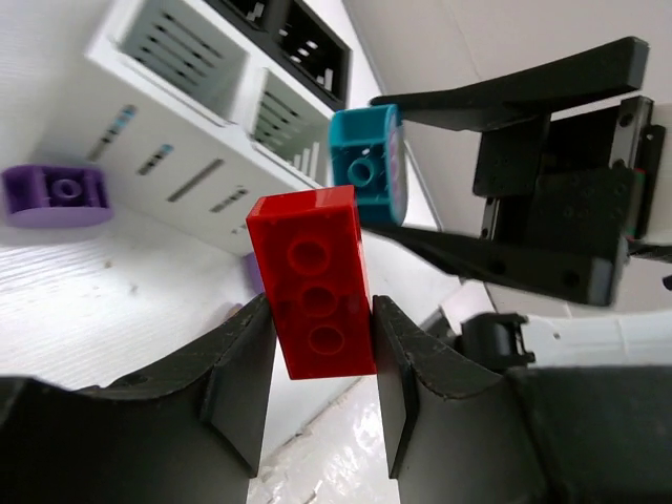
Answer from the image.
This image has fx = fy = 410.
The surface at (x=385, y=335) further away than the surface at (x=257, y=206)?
no
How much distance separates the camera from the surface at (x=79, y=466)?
4.3cm
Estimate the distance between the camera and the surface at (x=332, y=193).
13.1cm
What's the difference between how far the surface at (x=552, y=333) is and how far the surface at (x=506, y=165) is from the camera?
23.5cm
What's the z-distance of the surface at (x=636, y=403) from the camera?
3.2cm
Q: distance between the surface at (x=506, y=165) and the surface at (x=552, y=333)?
31.1cm
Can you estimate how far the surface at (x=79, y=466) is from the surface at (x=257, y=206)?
9.6cm
